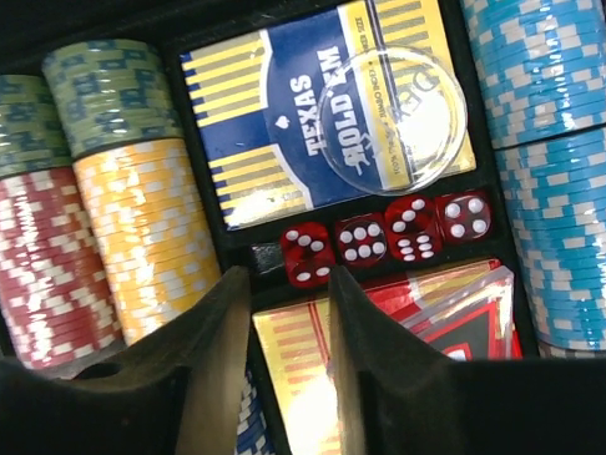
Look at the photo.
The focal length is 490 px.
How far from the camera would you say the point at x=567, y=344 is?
15.7 cm

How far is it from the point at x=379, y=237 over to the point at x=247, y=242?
4.8 cm

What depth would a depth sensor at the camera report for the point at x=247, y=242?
18.1 cm

